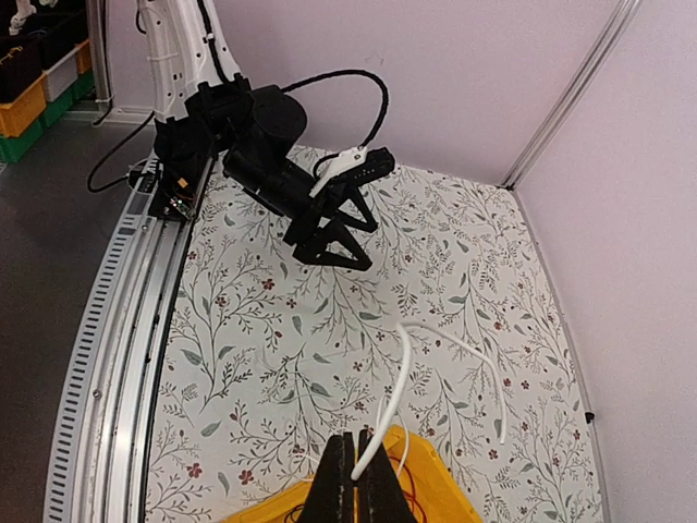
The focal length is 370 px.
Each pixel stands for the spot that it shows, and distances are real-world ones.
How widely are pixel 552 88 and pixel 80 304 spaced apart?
100.7 cm

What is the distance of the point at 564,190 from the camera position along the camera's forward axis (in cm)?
73.3

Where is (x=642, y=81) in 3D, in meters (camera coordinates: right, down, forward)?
(0.568, -0.345, 0.509)

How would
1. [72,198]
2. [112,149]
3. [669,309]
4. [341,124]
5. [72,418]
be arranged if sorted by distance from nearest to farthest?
[72,418]
[669,309]
[72,198]
[112,149]
[341,124]

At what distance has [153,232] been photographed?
1.772ft

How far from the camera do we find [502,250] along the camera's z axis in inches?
29.06

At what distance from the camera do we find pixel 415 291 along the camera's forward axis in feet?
2.014

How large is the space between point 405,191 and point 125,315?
57.4 centimetres

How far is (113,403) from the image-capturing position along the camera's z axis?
1.245ft

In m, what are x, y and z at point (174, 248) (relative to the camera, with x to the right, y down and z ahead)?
(-0.274, -0.015, 0.536)

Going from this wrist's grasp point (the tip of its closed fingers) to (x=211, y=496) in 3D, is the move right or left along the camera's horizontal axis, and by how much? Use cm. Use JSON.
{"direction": "left", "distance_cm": 16.4}

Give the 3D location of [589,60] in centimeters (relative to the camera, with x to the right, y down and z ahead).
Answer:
(53.1, -43.9, 62.3)

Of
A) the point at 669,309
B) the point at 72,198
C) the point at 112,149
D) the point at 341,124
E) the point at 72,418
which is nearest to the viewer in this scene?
the point at 72,418

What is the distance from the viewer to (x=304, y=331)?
1.703 feet

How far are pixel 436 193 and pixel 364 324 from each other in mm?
374

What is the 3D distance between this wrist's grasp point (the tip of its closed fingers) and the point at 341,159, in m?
0.330

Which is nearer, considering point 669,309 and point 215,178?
point 669,309

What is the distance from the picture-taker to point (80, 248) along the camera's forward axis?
0.482m

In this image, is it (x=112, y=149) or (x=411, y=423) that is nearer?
(x=411, y=423)

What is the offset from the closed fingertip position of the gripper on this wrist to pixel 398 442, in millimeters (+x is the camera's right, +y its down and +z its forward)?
(58, 175, 326)

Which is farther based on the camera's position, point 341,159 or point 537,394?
point 537,394

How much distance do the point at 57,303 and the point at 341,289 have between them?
1.452 feet

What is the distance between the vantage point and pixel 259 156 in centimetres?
36.1

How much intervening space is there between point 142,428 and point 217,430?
97 millimetres

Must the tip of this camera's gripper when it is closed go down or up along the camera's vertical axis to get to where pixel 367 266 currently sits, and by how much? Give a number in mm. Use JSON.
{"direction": "up", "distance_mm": 44}

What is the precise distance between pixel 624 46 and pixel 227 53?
0.763 m

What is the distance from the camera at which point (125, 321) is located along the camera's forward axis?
0.445 metres
